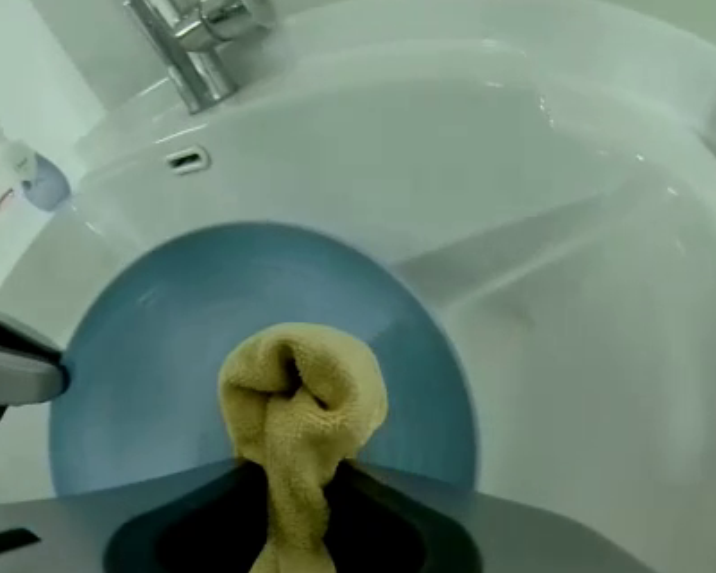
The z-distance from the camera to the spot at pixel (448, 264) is seventeen centimetres.
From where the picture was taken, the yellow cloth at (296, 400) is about eight centimetres away.
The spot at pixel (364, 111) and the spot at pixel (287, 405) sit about fourteen centimetres from each other.
